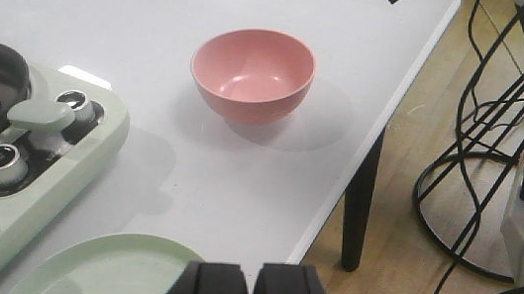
Operator: Does the pink bowl measure less than 11 inches from side to side?
Robot: Yep.
Operator: how far away is the pink bowl from the camera in this shot
Robot: Close to 22.4 inches.
